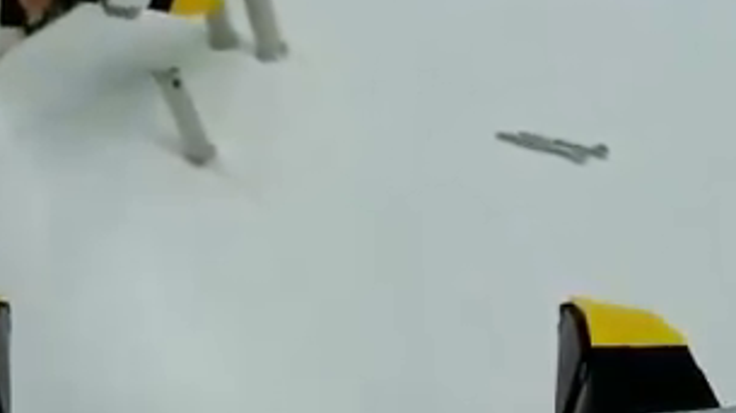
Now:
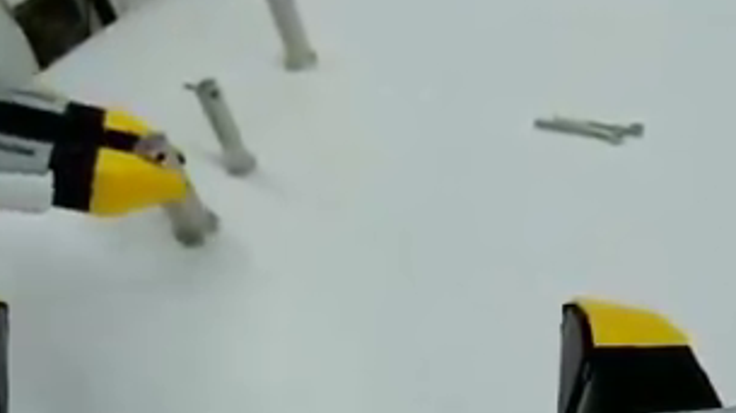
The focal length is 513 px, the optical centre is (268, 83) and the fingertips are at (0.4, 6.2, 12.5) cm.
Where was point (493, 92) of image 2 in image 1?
[463, 99]
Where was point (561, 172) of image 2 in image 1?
[527, 188]
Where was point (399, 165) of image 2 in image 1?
[359, 168]
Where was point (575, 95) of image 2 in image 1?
[547, 111]
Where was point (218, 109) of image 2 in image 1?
[179, 98]
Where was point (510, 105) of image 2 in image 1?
[478, 115]
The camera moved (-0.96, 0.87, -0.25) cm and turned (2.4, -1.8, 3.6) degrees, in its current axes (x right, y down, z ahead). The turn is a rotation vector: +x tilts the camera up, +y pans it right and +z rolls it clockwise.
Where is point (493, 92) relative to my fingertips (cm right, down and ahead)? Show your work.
Match in image 1: (463, 99)
Lens distortion: too large to triangulate
Estimated depth ≈ 29.2 cm
Right of the camera ≈ 13.8 cm
Down from the camera ≈ 0.6 cm
From the fingertips = (right, down, depth) − fingertips = (13.8, 0.6, 29.2) − (0.4, 6.2, 12.5) = (13.4, -5.6, 16.7) cm
Between the fingers? no
